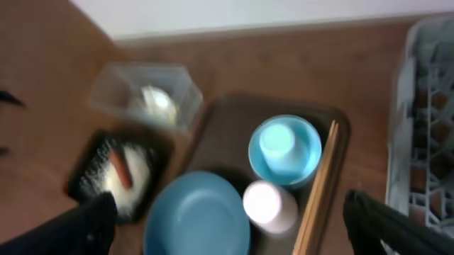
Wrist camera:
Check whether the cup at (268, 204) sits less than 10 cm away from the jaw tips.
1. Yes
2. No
2
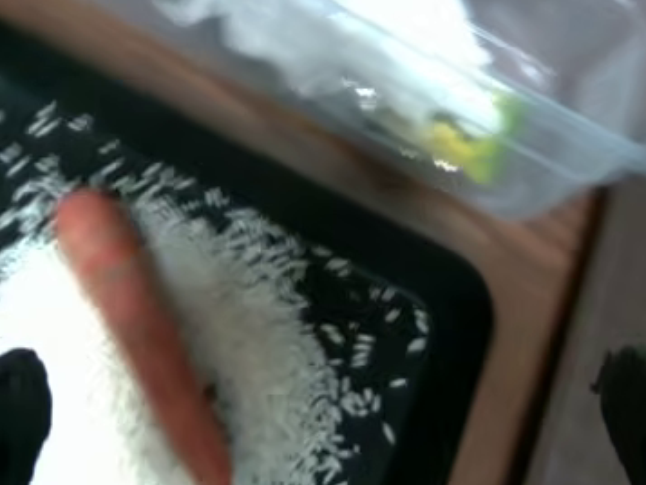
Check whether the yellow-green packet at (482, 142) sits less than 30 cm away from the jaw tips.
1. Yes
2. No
1
